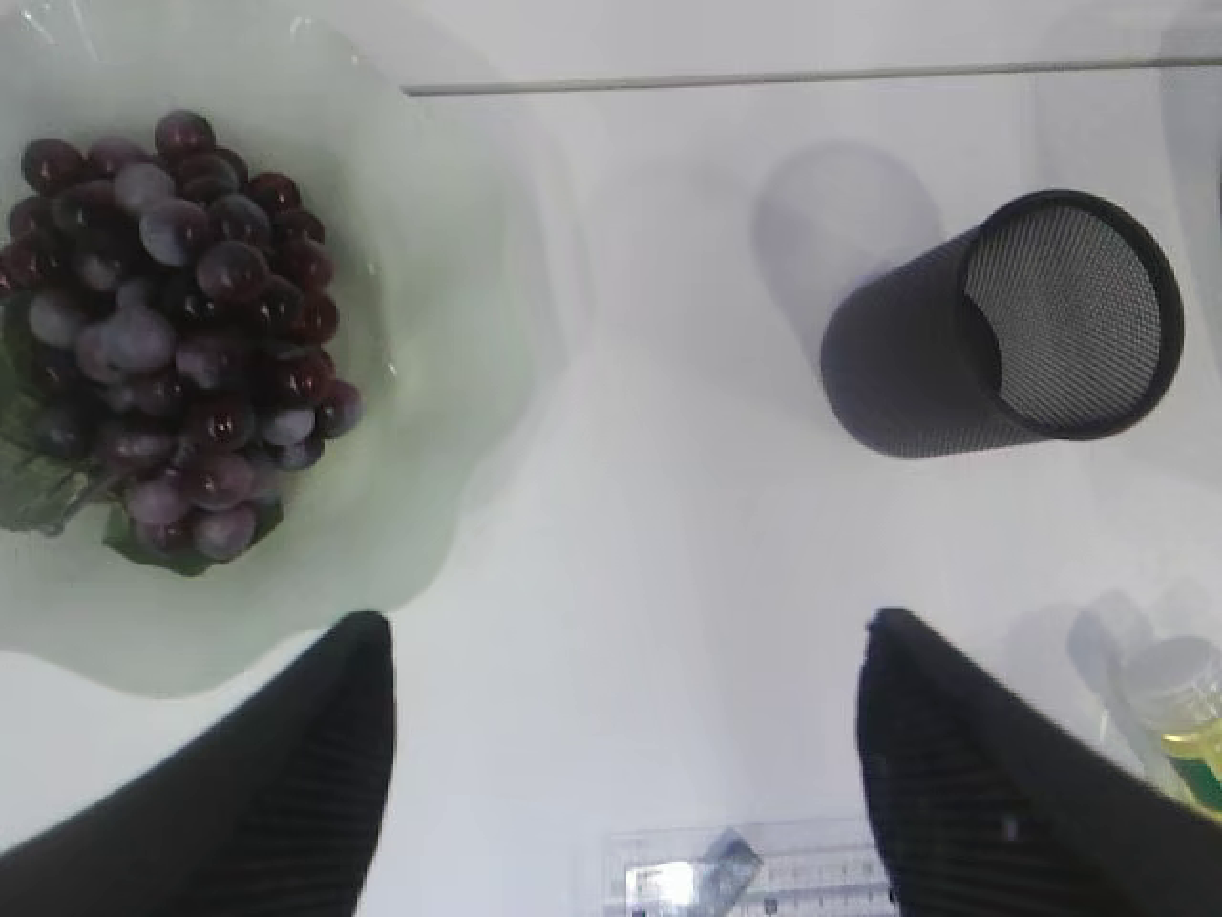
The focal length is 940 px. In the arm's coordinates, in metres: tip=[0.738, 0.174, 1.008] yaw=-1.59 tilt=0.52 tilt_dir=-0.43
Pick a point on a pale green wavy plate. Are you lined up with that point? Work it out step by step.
Pale green wavy plate: pixel (461, 381)
Spot straight below the gripper: (475, 576)
Error right in the image ≈ -0.009 m
Error up in the image ≈ 0.069 m
Image right, in the arm's axes = (cos(yaw), sin(yaw)) = (cos(-1.59), sin(-1.59)) = (-0.019, -1.000)
Image up, in the arm's axes = (-sin(yaw), cos(yaw)) = (1.000, -0.019)
Move = error right · image right + error up · image up = -0.009 · (-0.019, -1.000) + 0.069 · (1.000, -0.019) = (0.069, 0.008) m
New position = tip + move = (0.738, 0.174) + (0.069, 0.008) = (0.807, 0.182) m
Distance to move = √(0.069² + 0.008²) = 0.069 m
Lined up (within 0.02 m)? 0.069 ≥ 0.02, so no
